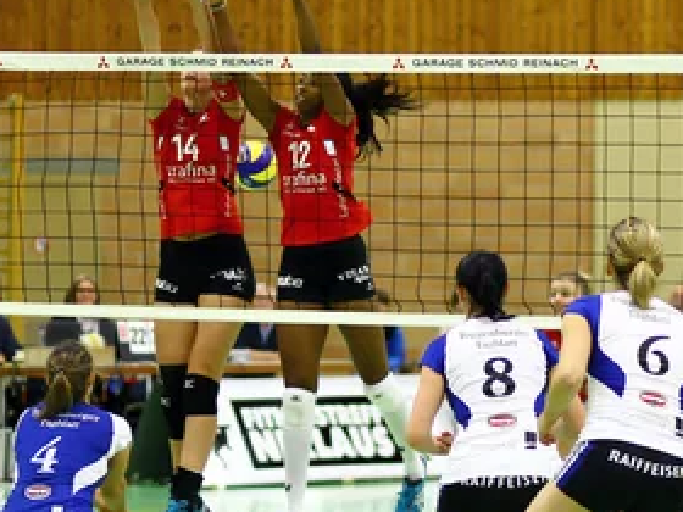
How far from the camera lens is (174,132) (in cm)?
1231

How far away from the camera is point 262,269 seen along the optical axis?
2689 cm

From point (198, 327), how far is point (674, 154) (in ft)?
48.9

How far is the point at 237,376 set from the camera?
866 inches

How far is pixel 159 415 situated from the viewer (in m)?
21.2

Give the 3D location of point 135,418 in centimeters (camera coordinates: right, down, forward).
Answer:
(-187, 148, 2206)

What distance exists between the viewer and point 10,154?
27.1 metres

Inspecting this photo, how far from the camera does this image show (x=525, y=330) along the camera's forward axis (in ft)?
28.6

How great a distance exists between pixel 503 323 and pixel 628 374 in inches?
36.2

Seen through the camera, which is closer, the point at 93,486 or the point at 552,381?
the point at 552,381

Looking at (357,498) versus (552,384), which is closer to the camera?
(552,384)

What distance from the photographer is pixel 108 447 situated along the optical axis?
952 cm

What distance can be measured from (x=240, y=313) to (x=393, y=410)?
122cm

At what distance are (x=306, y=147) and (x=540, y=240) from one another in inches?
594

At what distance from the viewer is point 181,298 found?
12.3 meters

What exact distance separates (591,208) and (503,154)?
1.16m

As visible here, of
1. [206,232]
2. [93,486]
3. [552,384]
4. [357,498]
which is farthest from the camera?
[357,498]

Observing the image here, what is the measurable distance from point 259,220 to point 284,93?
5.63 ft

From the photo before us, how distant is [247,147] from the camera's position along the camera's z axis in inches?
950

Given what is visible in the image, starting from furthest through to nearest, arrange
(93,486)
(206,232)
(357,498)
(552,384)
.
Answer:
1. (357,498)
2. (206,232)
3. (93,486)
4. (552,384)

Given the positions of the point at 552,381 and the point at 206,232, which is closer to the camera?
the point at 552,381

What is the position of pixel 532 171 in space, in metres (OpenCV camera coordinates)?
(2.08, -0.91, 26.54)

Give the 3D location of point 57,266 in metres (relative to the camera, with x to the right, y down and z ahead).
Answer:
(-3.21, 0.12, 27.37)
